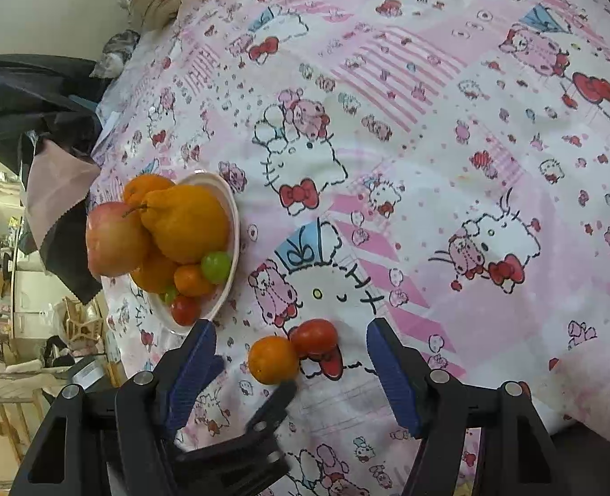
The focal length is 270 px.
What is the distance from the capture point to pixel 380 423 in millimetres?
172

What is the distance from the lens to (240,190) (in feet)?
0.94

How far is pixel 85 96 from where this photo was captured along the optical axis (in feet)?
2.75

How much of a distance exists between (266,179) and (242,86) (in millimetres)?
151

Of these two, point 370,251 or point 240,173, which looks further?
point 240,173

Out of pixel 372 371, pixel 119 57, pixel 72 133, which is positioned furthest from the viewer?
pixel 119 57

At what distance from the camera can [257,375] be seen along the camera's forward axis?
208 mm

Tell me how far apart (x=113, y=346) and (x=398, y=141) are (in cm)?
211.1

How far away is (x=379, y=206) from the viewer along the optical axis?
199 mm

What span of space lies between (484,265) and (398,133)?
117 millimetres

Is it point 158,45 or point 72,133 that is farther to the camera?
point 158,45

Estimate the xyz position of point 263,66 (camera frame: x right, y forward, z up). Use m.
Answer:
(-0.048, 0.281, 0.224)

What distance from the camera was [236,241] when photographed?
0.25 metres

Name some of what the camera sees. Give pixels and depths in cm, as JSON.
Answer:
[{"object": "pink cartoon-print cloth", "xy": [435, 135], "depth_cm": 17.3}]

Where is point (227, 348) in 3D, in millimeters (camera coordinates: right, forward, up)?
(-83, 273, -108)

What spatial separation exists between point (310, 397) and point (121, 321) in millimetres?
393

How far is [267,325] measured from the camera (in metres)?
0.25

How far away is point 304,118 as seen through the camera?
247 mm
